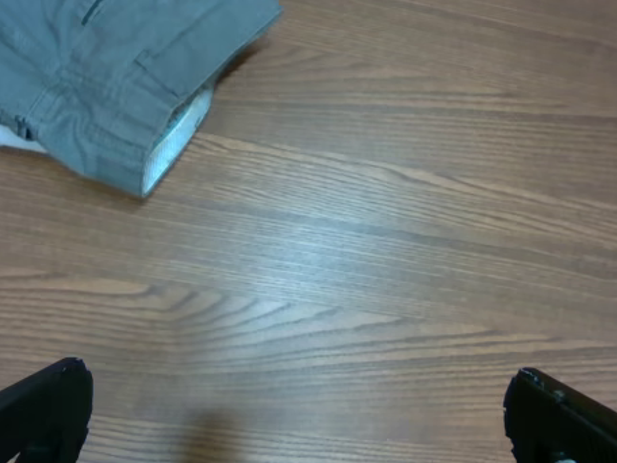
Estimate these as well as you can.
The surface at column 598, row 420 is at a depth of 0.07m.
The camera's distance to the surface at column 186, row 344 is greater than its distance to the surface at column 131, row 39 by 0.06m.
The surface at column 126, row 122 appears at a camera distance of 0.35m.
